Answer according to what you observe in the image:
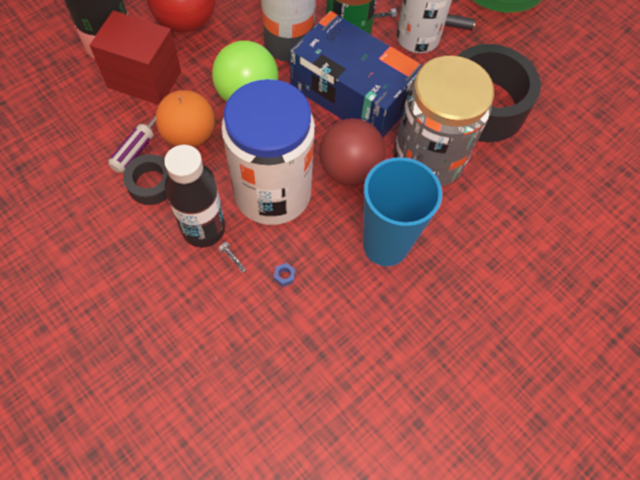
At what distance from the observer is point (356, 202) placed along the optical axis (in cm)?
65.2

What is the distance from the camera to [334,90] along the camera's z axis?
662 millimetres

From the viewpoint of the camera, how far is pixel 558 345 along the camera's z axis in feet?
1.95

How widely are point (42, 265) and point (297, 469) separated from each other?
31.8 cm

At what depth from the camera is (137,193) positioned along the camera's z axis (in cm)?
62.5

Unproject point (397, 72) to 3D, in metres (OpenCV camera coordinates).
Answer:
(0.082, -0.177, 0.651)

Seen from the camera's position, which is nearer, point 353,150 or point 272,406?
point 272,406

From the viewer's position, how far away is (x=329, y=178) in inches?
26.13

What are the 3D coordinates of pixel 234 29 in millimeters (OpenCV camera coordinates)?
(-104, -256, 748)

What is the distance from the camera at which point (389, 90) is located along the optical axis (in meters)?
0.64

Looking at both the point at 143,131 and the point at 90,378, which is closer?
the point at 90,378

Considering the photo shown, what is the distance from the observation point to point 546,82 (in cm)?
73.2

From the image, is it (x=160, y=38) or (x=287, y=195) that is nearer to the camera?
(x=287, y=195)

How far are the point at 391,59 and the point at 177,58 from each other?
241 millimetres

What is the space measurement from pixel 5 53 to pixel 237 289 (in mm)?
408

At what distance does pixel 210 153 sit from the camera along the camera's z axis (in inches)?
26.44

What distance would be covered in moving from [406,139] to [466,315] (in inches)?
7.25
